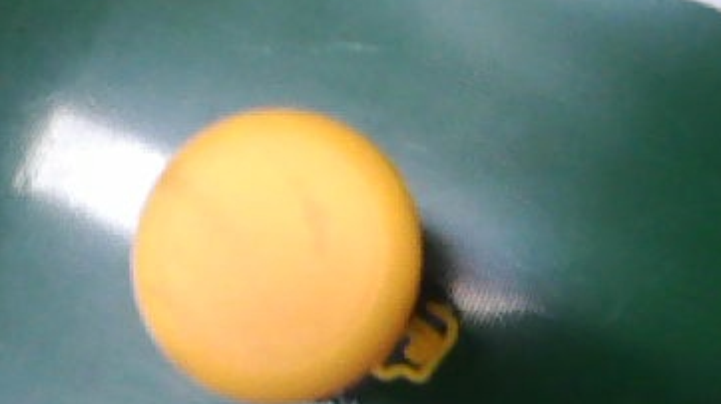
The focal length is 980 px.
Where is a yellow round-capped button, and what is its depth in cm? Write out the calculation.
Location: (279, 243)
Endpoints: (276, 110), (276, 403)
Apparent size = 403 - 110 = 293 px
Physical size ≈ 3.8 cm
Depth = focal length × physical size / apparent size = 980 × 3.8 / 293 = 12.7 cm
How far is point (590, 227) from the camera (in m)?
0.198
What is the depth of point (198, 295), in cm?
12.4
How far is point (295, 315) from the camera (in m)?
0.123
